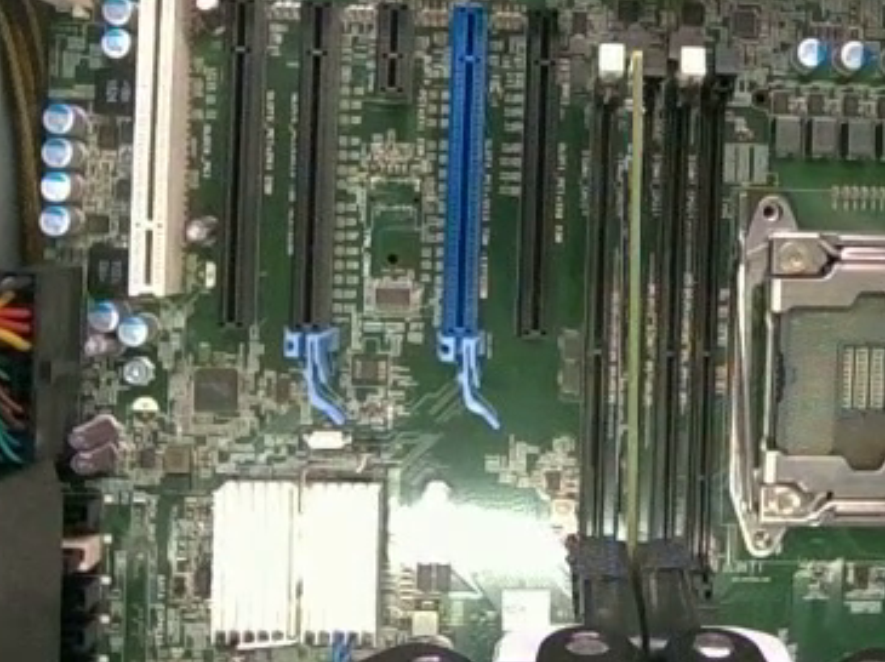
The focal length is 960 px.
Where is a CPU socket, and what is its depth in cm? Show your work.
Position in the image: (866, 420)
Edges: (869, 234), (869, 524)
Span in pixels = 524 - 234 = 290 px
True span ≈ 8.4 cm
Depth = focal length · true span / span in pixels = 960 · 8.4 / 290 = 27.8 cm
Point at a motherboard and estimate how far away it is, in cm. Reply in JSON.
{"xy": [517, 214], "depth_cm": 27.2}
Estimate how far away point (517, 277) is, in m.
0.270
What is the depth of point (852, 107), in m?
0.278
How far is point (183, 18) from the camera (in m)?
0.259
